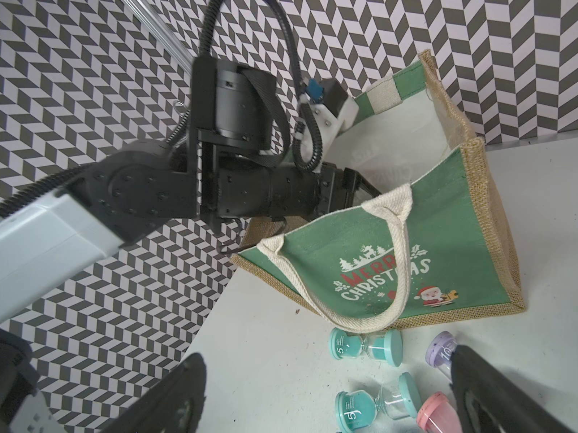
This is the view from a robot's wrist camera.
Query: The point at column 281, row 176 — depth?
Result: About 25.5 centimeters.
Query: Where along the depth axis is the point at column 37, row 255, counting from the camera?
Result: About 19.7 centimeters.
Query: Work out how far the point at column 412, row 266 is from the camera's viewpoint.
Result: About 24.6 centimeters.
